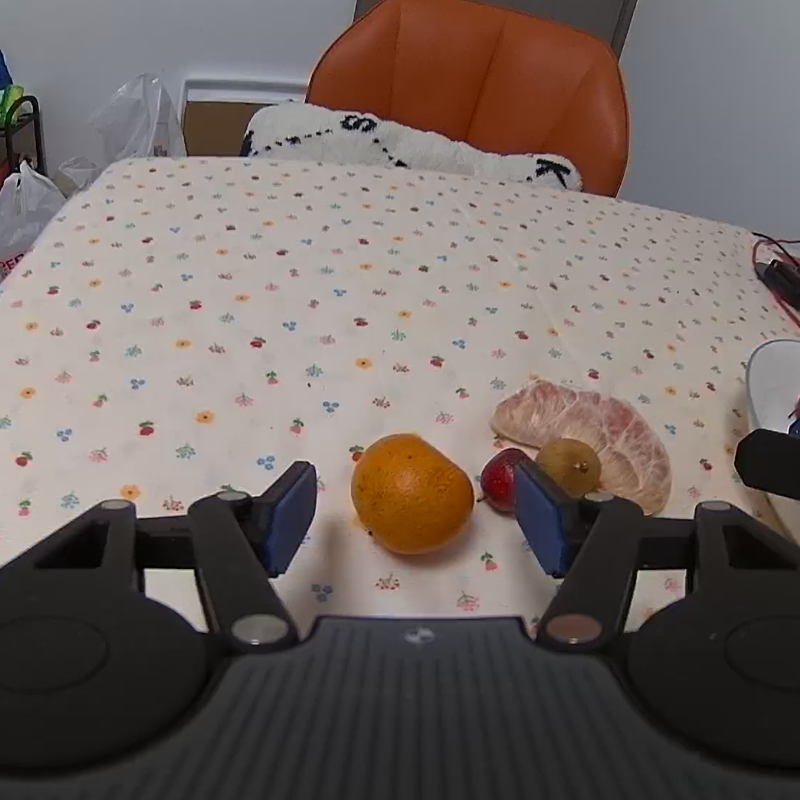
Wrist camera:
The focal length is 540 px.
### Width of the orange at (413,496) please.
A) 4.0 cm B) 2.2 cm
A

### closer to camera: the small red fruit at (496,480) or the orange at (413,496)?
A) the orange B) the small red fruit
A

